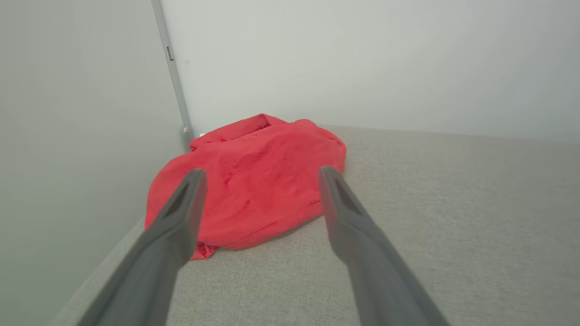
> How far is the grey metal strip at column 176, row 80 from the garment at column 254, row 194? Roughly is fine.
About 56 cm apart.
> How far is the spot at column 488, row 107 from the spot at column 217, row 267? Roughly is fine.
About 62 cm apart.
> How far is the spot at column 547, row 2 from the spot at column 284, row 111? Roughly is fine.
About 54 cm apart.
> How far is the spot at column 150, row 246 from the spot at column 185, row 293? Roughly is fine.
About 21 cm apart.
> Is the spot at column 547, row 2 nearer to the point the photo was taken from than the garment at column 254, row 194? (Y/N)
N.
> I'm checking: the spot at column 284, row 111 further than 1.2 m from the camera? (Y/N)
N.
